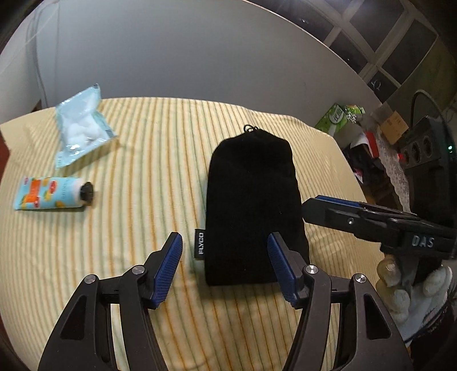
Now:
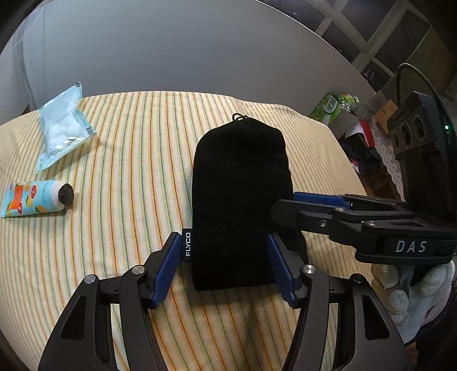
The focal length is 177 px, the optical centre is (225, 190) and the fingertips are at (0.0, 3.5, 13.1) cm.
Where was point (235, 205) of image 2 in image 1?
[247, 210]
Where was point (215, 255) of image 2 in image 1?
[227, 254]
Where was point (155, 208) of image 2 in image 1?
[172, 209]
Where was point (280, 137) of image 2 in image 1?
[288, 148]
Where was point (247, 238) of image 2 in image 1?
[256, 239]
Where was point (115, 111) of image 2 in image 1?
[133, 115]
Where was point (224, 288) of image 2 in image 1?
[232, 284]
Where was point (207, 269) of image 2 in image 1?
[219, 266]
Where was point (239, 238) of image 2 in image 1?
[249, 239]
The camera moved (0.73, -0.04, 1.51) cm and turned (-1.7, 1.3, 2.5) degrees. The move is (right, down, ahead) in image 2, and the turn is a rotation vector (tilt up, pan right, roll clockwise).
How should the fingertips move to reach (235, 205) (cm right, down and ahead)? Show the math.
Same point in image 1: (247, 210)
Lens distortion: small
Corrected for the turn = (247, 210) rotated by (1.7, -1.3, -2.5) degrees = (244, 204)
Shift in x = 244 - 235 = 9 px, too small to triangulate
Estimated depth ≈ 13.3 cm
Right of the camera = (x - centre x) · depth / focal length = (235 - 225) · 13.3 / 177 = 0.8 cm
Down from the camera = (y - centre y) · depth / focal length = (205 - 190) · 13.3 / 177 = 1.1 cm
Offset = (right, down, depth) - fingertips = (0.8, 1.1, 13.3) - (0.0, 3.5, 13.1) = (0.8, -2.4, 0.2) cm
Is that point where the fingertips would close? no
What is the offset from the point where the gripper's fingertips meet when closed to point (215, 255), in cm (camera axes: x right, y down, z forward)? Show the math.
Same point in image 1: (227, 254)
Lens distortion: small
Corrected for the turn = (227, 254) rotated by (1.7, -1.3, -2.5) degrees = (226, 248)
Shift in x = 226 - 215 = 11 px
Pixels from centre = 226 - 225 = 1 px
Depth = (focal length · move right - pixels from centre · move ahead) / shift = (177 · 0.73 - 1 · 1.51) / 11 = (129.21 - 1.51) / 11 = 127.7 / 11 = 11.6 cm
Right of the camera ≈ -0.7 cm
Down from the camera ≈ 4.4 cm
Offset = (right, down, depth) - fingertips = (-0.7, 4.4, 11.6) - (0.0, 3.5, 13.1) = (-0.7, 0.9, -1.5) cm
Is that point where the fingertips would close? yes
